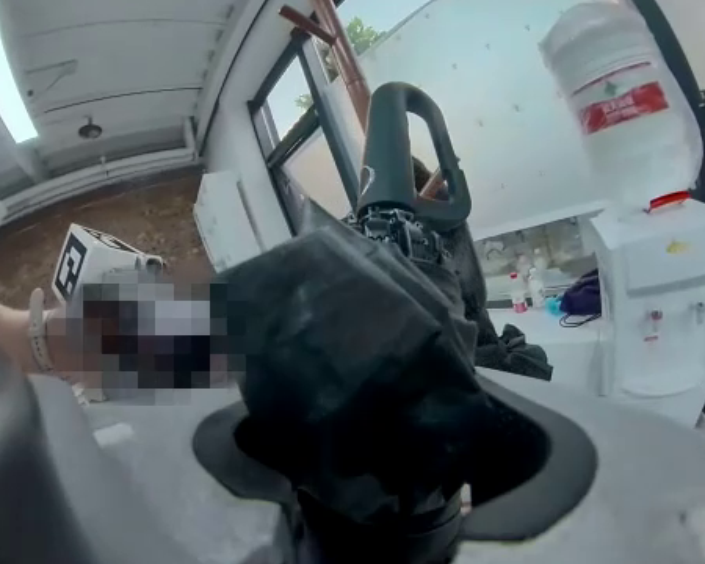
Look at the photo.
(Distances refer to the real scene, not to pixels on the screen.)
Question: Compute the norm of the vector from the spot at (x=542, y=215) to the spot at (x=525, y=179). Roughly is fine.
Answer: I get 18 cm.

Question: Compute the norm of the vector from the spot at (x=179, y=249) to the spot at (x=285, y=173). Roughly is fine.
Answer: I get 161 cm.

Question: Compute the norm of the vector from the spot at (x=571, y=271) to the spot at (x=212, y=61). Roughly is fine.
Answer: I get 308 cm.

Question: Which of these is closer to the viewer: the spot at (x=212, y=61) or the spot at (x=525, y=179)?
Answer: The closer one is the spot at (x=525, y=179).

